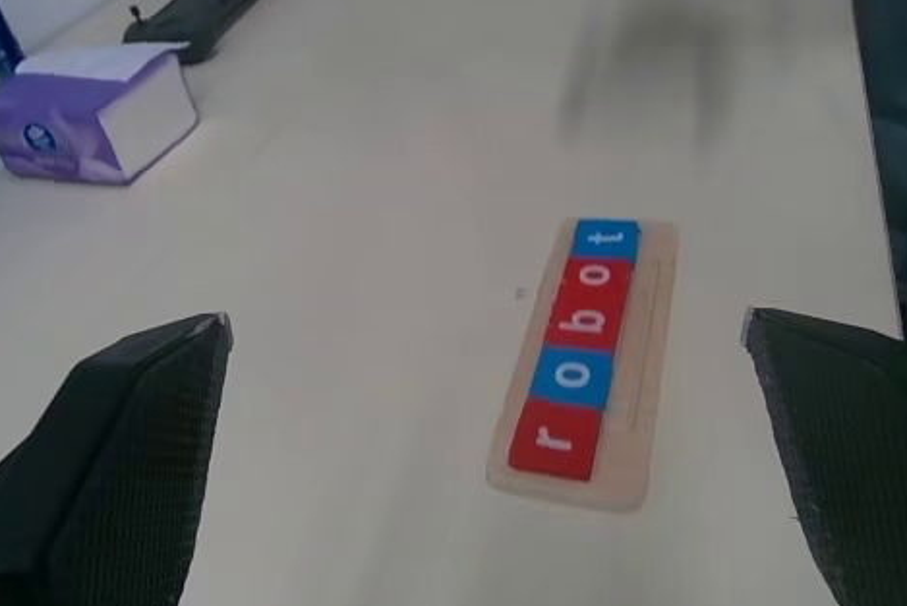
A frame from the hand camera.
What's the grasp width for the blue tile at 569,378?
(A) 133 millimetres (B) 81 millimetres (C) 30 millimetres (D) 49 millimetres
C
